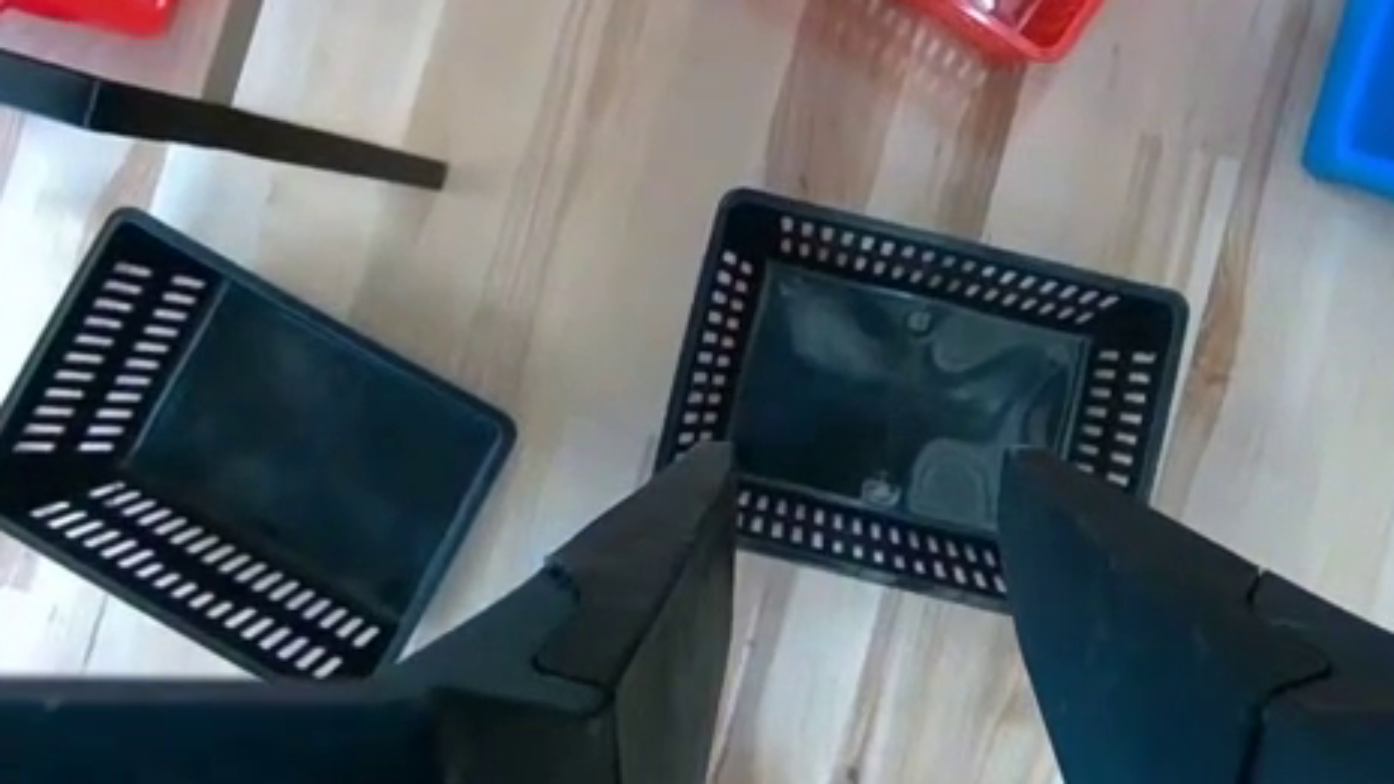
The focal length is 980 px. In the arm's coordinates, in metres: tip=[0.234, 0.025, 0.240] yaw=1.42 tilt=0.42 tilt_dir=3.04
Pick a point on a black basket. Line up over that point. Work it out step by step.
Black basket: pixel (926, 388)
Where the gripper would land: (843, 427)
Offset right in the picture ≈ 0.031 m
Offset up in the picture ≈ 0.014 m
Picture right, in the arm's axes = (cos(yaw), sin(yaw)) = (cos(1.42), sin(1.42)) = (0.150, 0.989)
Picture up, in the arm's axes = (-sin(yaw), cos(yaw)) = (-0.989, 0.150)
Move = offset right × picture right + offset up × picture up = 0.031 × (0.150, 0.989) + 0.014 × (-0.989, 0.150) = (-0.009, 0.033) m
New position = tip + move = (0.234, 0.025) + (-0.009, 0.033) = (0.225, 0.058) m
Distance to move = √((-0.009)² + 0.033²) = 0.034 m
Lined up already (within 0.02 m)? 0.034 ≥ 0.02, so no
